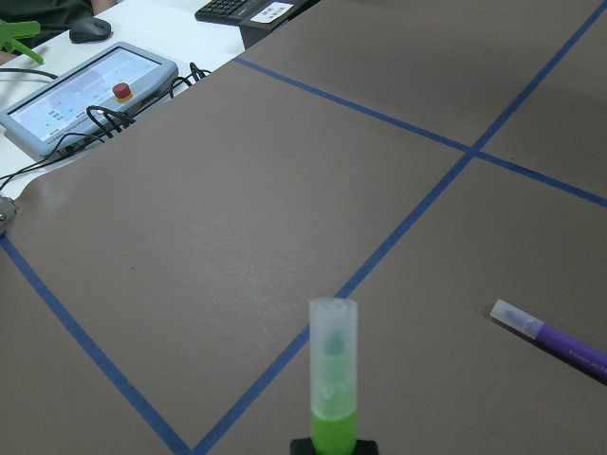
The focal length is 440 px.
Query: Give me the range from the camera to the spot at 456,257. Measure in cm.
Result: 39.3 cm
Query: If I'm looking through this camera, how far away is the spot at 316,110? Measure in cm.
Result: 56.4 cm
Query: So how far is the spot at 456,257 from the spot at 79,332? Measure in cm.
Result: 34.8 cm
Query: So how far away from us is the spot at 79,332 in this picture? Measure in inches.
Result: 15.8 in
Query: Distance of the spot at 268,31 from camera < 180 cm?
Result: yes
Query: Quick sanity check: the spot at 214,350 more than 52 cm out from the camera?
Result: no
